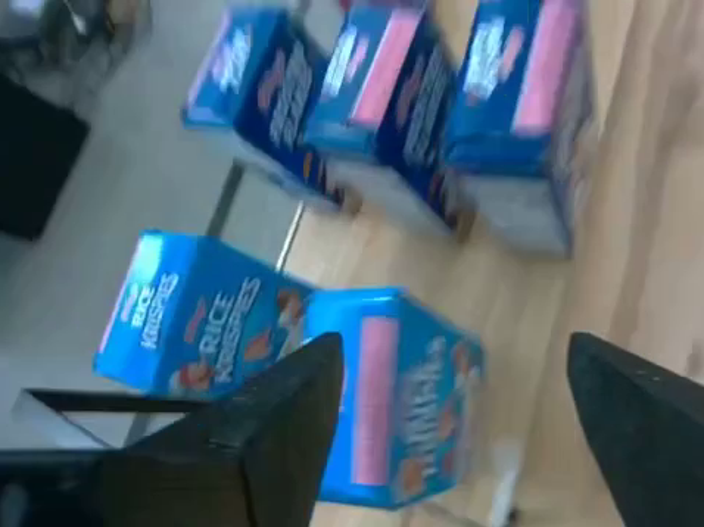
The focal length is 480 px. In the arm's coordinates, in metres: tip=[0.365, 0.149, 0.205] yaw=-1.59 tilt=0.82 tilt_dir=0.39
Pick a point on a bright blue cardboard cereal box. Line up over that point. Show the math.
Bright blue cardboard cereal box: at (386, 398)
Going straight down, the gripper lands at: (569, 421)
Offset right in the image ≈ -0.040 m
Offset up in the image ≈ -0.003 m
Image right, in the arm's axes = (cos(yaw), sin(yaw)) = (cos(-1.59), sin(-1.59)) = (-0.019, -1.000)
Image up, in the arm's axes = (-sin(yaw), cos(yaw)) = (1.000, -0.019)
Move = offset right × image right + offset up × image up = -0.040 × (-0.019, -1.000) + (-0.003) × (1.000, -0.019) = (-0.002, 0.040) m
Target = tip + move = (0.365, 0.149) + (-0.002, 0.040) = (0.363, 0.189) m
Distance to move = √((-0.002)² + 0.040²) = 0.040 m
Lined up before moving (within 0.02 m)? 0.040 ≥ 0.02, so no
